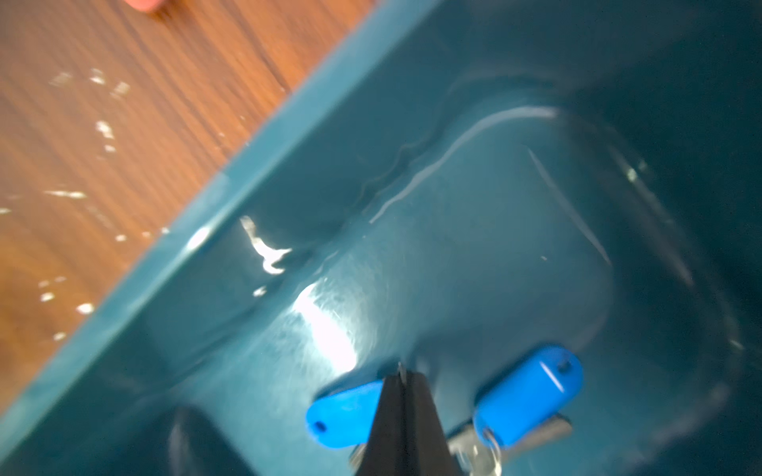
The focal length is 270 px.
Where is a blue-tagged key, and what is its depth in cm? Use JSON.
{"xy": [543, 384], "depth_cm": 10.6}
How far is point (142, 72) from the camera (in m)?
0.108
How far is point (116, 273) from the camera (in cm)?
11.6
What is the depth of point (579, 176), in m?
0.098
